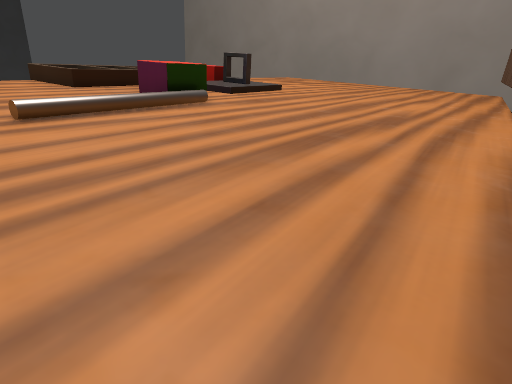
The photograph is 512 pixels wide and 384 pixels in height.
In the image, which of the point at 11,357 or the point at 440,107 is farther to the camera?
the point at 440,107

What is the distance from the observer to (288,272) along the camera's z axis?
11.7cm

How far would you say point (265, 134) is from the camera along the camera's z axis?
13.19 inches

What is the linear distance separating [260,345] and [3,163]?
21.2cm

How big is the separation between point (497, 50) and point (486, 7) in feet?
0.76

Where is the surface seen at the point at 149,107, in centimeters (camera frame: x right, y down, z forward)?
(-15.1, -12.0, 45.6)

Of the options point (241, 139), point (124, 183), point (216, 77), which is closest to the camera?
point (124, 183)

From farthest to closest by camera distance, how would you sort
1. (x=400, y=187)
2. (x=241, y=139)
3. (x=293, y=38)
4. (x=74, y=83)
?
(x=293, y=38), (x=74, y=83), (x=241, y=139), (x=400, y=187)

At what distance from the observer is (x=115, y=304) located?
0.10 m

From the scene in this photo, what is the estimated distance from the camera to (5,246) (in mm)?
122

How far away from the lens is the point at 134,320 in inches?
3.63

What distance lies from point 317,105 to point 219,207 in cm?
48.2

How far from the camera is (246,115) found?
17.38 inches

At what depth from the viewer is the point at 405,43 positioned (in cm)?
194.9

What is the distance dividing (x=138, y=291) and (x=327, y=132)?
0.30 meters

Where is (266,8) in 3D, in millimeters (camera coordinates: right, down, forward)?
(78, -1358, 2380)

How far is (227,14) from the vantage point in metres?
2.58

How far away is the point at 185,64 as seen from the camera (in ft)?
1.68

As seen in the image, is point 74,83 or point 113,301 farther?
point 74,83

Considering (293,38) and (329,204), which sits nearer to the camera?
(329,204)

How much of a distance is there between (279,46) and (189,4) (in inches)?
38.34

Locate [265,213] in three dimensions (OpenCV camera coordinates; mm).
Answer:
(5, 11, 162)

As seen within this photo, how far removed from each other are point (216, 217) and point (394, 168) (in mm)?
160
